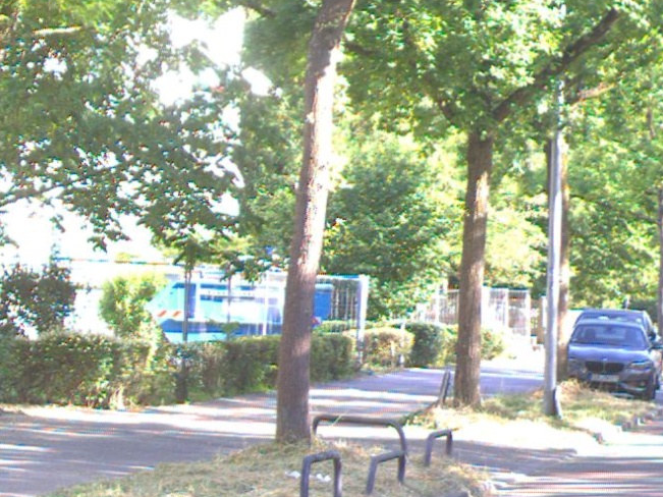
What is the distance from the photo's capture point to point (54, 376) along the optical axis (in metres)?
45.7

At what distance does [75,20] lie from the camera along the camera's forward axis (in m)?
42.2

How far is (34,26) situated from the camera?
36.1 meters

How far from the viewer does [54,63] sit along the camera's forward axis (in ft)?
139

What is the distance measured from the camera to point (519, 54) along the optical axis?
41560 mm

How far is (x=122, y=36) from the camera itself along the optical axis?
4145 centimetres

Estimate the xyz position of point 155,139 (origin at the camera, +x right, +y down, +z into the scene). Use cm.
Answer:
(-252, -156, 4999)

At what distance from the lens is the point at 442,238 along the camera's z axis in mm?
79800

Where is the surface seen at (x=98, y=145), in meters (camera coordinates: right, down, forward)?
(-3.30, -1.46, 49.55)

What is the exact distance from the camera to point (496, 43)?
4249 cm

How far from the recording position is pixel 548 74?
44205mm
